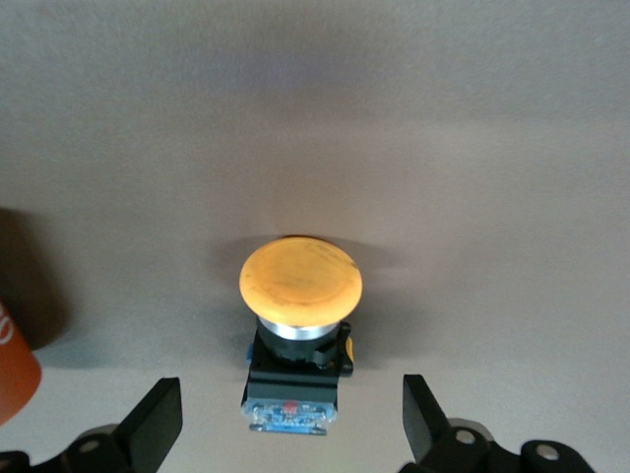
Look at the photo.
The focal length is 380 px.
Q1. Please provide the x, y, z coordinates, in centimetres, of the orange cylinder in a frame centered at the closed fingertips of the gripper and aligned with the camera (x right, y down, z forward).
A1. (-10.7, -1.0, -1.5)

Q2. Along the camera's axes (x right, y down, z forward), how many centimetres is the yellow-capped button from the gripper's fingertips in x, in y, and in z? Make each value positive if it lies on that axis's positive side of the fingertips.
A2. (0.4, -5.0, -4.7)

